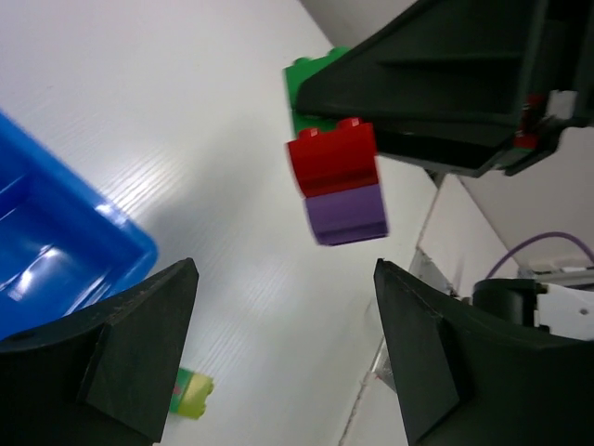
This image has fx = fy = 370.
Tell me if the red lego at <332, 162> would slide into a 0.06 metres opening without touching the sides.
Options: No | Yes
Yes

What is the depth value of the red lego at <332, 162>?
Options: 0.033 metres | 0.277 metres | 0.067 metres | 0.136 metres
0.136 metres

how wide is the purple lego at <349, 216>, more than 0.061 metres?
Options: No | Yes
No

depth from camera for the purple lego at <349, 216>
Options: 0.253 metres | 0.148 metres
0.148 metres

